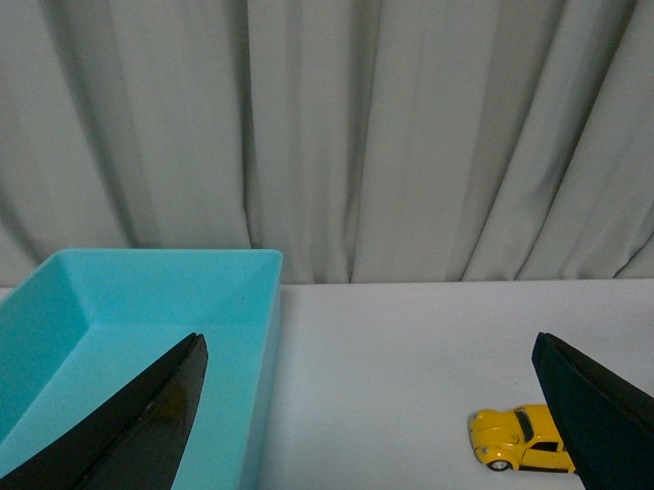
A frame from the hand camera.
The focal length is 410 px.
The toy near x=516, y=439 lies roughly 11.4 in from the fingertips.
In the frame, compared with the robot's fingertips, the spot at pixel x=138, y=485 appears lower.
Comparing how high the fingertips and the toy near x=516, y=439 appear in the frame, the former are higher.
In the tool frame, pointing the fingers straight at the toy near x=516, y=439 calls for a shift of 5.6 in right and 8.7 in down.
